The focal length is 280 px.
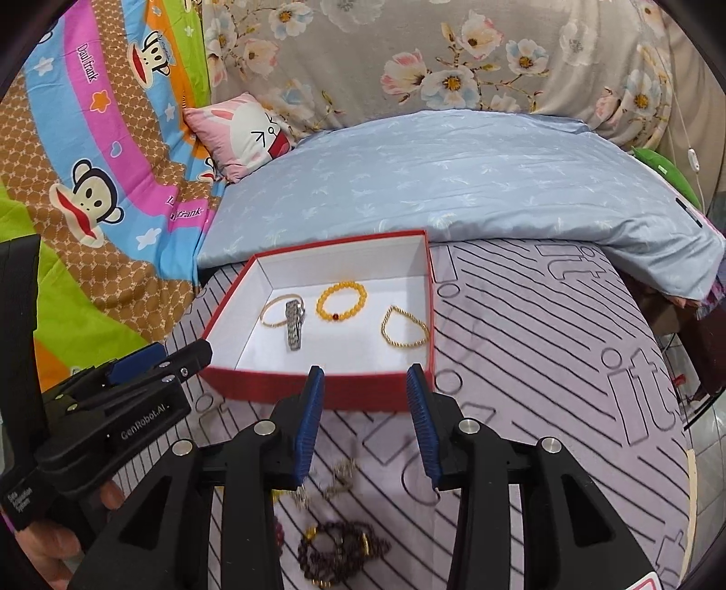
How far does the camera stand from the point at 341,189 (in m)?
0.521

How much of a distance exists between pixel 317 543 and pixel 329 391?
0.130 m

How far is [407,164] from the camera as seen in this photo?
560 millimetres

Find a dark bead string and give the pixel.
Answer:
(340, 554)

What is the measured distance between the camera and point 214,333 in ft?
0.909

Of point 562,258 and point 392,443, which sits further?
point 562,258

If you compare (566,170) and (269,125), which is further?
(269,125)

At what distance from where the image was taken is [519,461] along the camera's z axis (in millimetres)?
65

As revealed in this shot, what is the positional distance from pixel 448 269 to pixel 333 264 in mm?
146

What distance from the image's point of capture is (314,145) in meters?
0.896

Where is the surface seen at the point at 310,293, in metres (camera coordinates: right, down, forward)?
(-0.072, -0.016, 0.370)

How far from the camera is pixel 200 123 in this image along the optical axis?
680 millimetres

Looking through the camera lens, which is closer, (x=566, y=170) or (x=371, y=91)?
(x=566, y=170)

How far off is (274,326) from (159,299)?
30.8 centimetres

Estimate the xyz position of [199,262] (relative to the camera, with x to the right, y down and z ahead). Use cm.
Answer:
(-31.6, -8.2, 47.1)

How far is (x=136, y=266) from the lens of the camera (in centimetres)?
41.3

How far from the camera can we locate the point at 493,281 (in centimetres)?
31.0

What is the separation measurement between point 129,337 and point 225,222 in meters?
0.326
